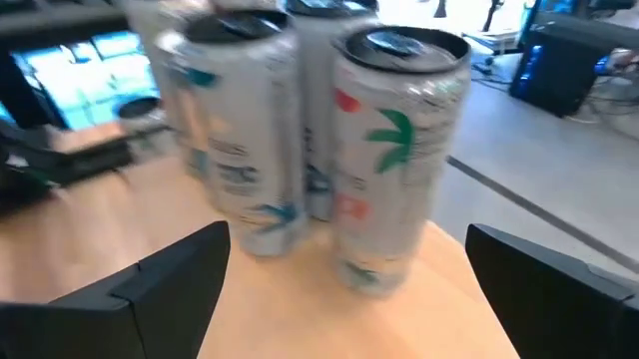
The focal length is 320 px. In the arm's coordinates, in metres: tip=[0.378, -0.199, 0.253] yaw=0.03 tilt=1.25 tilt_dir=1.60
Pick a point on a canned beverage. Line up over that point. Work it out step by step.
Canned beverage: at (402, 69)
Where the gripper would land: below the image
Gap right in the image ≈ 0.020 m
Gap up in the image ≈ 0.053 m
Image right, in the arm's axes = (cos(yaw), sin(yaw)) = (cos(0.03), sin(0.03)) = (1.000, 0.030)
Image up, in the arm's axes = (-sin(yaw), cos(yaw)) = (-0.030, 1.000)
Move = gap right × image right + gap up × image up = 0.020 × (1.000, 0.030) + 0.053 × (-0.030, 1.000) = (0.018, 0.054) m
Target = tip + move = (0.378, -0.199) + (0.018, 0.054) = (0.396, -0.145) m
Length of the move = √(0.018² + 0.054²) = 0.057 m
Already lined up (within 0.02 m)? 0.057 ≥ 0.02, so no
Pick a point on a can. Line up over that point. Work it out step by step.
Can: at (326, 19)
Where the gripper would land: below the image
Gap right in the image ≈ -0.011 m
Gap up in the image ≈ 0.104 m
Image right, in the arm's axes = (cos(yaw), sin(yaw)) = (cos(0.03), sin(0.03)) = (1.000, 0.030)
Image up, in the arm's axes = (-sin(yaw), cos(yaw)) = (-0.030, 1.000)
Move = gap right × image right + gap up × image up = -0.011 × (1.000, 0.030) + 0.104 × (-0.030, 1.000) = (-0.014, 0.104) m
Target = tip + move = (0.378, -0.199) + (-0.014, 0.104) = (0.364, -0.095) m
Length of the move = √((-0.014)² + 0.104²) = 0.105 m
Already lined up (within 0.02 m)? 0.105 ≥ 0.02, so no
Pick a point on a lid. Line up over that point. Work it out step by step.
Lid: at (391, 49)
Where the gripper would land: below the image
Gap right in the image ≈ 0.016 m
Gap up in the image ≈ 0.067 m
Image right, in the arm's axes = (cos(yaw), sin(yaw)) = (cos(0.03), sin(0.03)) = (1.000, 0.030)
Image up, in the arm's axes = (-sin(yaw), cos(yaw)) = (-0.030, 1.000)
Move = gap right × image right + gap up × image up = 0.016 × (1.000, 0.030) + 0.067 × (-0.030, 1.000) = (0.014, 0.067) m
Target = tip + move = (0.378, -0.199) + (0.014, 0.067) = (0.392, -0.132) m
Length of the move = √(0.014² + 0.067²) = 0.068 m
Already lined up (within 0.02 m)? 0.068 ≥ 0.02, so no
